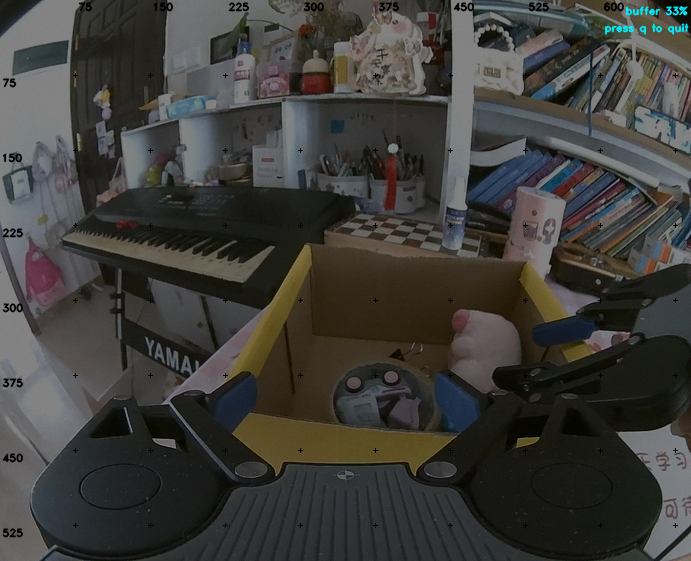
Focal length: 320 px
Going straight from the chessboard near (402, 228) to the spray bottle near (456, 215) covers 0.13 meters.
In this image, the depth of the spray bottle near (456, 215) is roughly 0.47 meters.
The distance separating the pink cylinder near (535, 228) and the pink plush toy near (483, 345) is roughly 0.28 meters.
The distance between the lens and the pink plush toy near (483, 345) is 0.27 meters.
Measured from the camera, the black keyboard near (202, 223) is 0.65 meters away.
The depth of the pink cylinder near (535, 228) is 0.43 meters.
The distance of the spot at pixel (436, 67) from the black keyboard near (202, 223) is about 0.59 meters.
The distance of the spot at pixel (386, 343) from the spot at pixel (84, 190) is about 2.38 meters.
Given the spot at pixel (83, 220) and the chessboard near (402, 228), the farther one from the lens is the spot at pixel (83, 220).
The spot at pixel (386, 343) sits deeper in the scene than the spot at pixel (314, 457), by 0.22 meters.
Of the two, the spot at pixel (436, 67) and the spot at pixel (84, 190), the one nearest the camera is the spot at pixel (436, 67).
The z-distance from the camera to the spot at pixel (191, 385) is 0.31 meters.
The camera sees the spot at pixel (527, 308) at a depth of 0.29 meters.
